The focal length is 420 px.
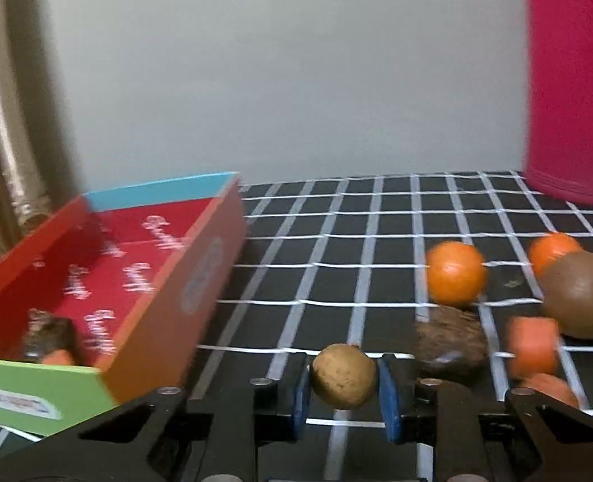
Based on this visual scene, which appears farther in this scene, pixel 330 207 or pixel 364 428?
pixel 330 207

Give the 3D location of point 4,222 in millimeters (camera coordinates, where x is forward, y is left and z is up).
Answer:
(538, 460, 34)

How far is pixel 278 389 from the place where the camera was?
10.3cm

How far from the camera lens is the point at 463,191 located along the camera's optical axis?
39.5 cm

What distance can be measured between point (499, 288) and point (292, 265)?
5.91 inches

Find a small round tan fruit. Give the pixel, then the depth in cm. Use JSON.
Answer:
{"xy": [343, 375], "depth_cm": 12.0}

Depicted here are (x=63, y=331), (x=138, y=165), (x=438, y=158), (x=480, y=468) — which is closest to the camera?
(x=480, y=468)

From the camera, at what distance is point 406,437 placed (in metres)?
0.090

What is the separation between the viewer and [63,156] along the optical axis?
1.970 feet

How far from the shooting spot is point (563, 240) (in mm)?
226

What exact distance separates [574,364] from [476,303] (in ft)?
0.247

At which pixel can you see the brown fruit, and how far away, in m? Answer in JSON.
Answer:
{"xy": [588, 302], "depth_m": 0.175}

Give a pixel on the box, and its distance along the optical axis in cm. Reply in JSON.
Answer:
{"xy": [160, 325], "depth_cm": 19.6}

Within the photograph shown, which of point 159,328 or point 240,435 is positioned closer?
point 240,435

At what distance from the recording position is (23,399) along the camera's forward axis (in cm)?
16.4

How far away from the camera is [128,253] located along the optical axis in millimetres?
373

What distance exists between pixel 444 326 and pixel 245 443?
0.472 ft

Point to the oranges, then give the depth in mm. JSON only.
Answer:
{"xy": [455, 272], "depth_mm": 223}

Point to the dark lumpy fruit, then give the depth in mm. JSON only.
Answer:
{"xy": [448, 342], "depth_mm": 185}

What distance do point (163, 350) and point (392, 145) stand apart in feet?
1.242

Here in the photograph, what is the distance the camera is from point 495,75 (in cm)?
41.6

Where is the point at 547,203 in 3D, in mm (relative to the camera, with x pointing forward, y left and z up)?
(351, -240, 39)
